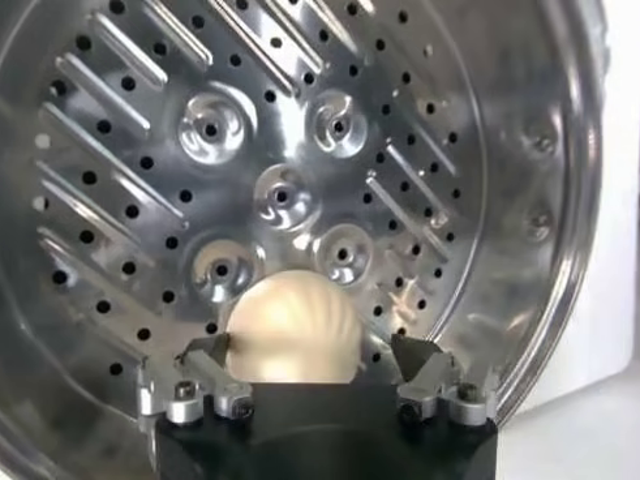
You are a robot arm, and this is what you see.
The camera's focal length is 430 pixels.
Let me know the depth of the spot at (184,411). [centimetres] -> That's 13.7cm.
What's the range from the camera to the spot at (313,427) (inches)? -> Looks like 5.5in.
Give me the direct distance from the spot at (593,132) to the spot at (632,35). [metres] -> approx 0.457m
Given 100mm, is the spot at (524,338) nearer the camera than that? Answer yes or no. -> no
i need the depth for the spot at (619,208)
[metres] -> Maybe 0.589m.
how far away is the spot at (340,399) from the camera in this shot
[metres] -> Approximately 0.154m.
